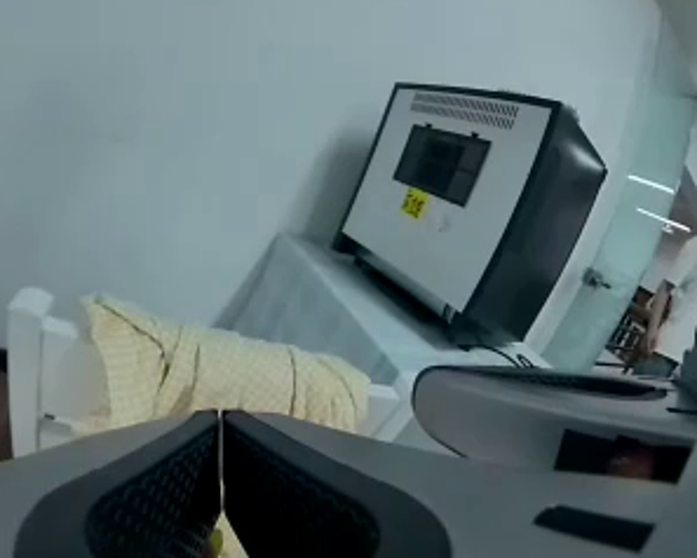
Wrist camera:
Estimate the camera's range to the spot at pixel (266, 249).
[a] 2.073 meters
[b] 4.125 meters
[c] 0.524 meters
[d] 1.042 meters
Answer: [d]
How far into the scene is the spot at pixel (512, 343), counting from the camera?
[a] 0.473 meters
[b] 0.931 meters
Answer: [b]
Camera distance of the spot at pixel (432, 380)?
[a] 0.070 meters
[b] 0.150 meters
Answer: [b]
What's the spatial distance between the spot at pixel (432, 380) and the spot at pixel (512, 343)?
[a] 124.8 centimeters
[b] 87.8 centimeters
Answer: [b]
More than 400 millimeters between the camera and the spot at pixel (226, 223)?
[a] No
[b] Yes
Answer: [b]
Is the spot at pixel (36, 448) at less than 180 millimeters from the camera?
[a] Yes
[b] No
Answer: [b]
